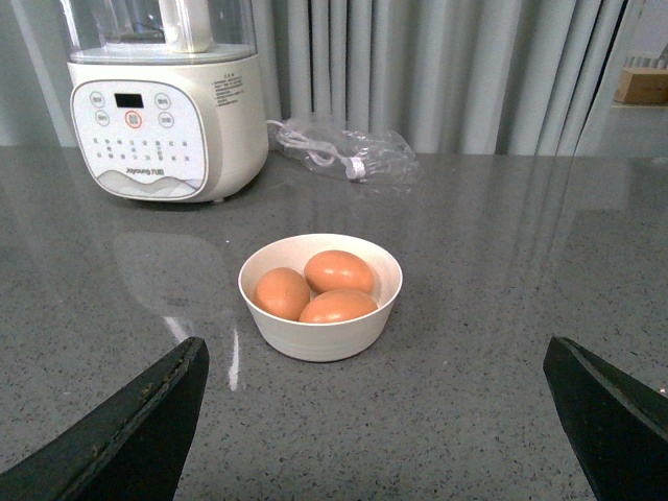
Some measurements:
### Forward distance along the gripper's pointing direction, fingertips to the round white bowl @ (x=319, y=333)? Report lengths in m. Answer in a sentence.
Moving straight along its axis, the tool tip reaches the level of the round white bowl @ (x=319, y=333) after 0.126m.

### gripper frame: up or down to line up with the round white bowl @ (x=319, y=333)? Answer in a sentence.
For pointing at the round white bowl @ (x=319, y=333), the required vertical shift in the gripper frame is down.

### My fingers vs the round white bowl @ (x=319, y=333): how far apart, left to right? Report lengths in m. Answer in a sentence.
Centering the tool tip on the round white bowl @ (x=319, y=333) calls for a sideways translation of 0.018m to the left.

